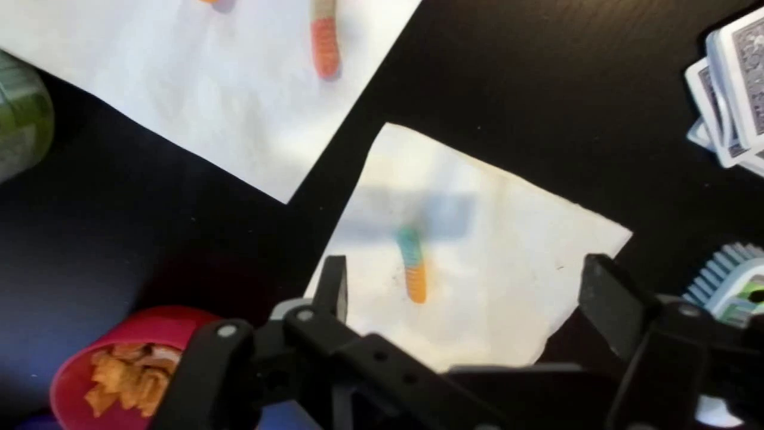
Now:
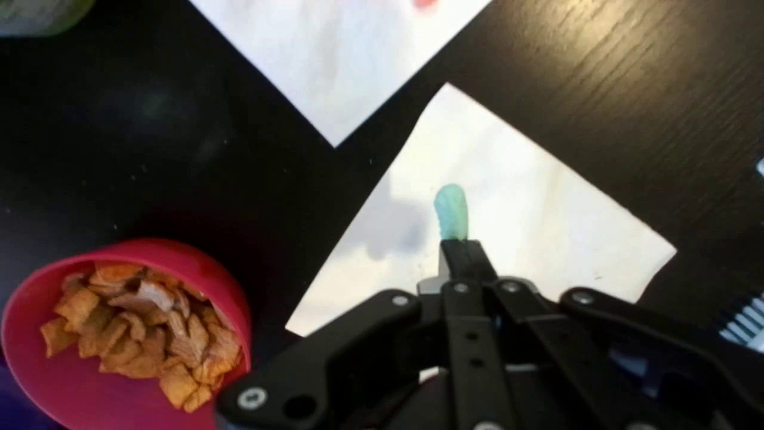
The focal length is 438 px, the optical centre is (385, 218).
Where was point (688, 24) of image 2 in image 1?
[593, 25]
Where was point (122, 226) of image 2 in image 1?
[128, 300]
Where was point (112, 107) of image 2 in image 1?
[88, 209]
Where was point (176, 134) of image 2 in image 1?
[147, 220]
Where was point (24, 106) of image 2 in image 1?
[18, 223]
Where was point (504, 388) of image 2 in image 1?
on the gripper
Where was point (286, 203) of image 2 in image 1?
[258, 258]
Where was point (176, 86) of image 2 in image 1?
[135, 182]
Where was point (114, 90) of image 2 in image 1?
[85, 195]
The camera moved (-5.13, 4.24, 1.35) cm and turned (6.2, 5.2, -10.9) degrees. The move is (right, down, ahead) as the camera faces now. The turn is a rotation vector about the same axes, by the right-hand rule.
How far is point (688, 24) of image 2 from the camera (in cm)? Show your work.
In image 1: (593, 25)
Lens distortion: small
With the camera's turn undone = (593, 25) rotated by (-6.2, -5.2, 10.9) degrees = (566, 121)
Parallax in x = 566 - 688 = -122 px
Pixels from centre = 566 - 385 = 181 px
Depth = (focal length · move right - pixels from centre · move ahead) / parallax = (438 · (-5.13) - 181 · 1.35) / (-122) = (-2246.94 - 244.35) / (-122) = -2491.29 / (-122) = 20.4 cm
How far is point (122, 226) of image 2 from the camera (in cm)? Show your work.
In image 1: (128, 300)
Lens distortion: small
With the camera's turn undone = (128, 300) rotated by (-6.2, -5.2, 10.9) degrees = (48, 298)
Parallax in x = 48 - 122 = -74 px
Pixels from centre = 48 - 385 = -337 px
Depth = (focal length · move right - pixels from centre · move ahead) / parallax = (438 · (-5.13) - (-337) · 1.35) / (-74) = (-2246.94 - (-454.95)) / (-74) = -1791.99 / (-74) = 24.2 cm
